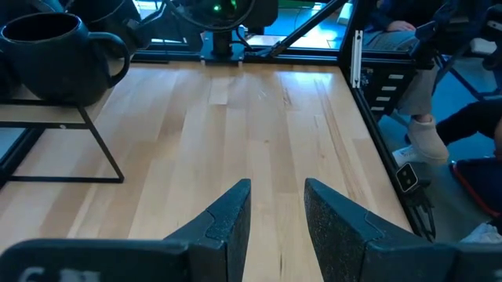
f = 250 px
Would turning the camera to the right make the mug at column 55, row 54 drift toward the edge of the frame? Yes
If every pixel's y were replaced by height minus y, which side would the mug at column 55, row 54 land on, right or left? Left
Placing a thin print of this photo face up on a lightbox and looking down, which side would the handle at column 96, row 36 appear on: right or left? Left
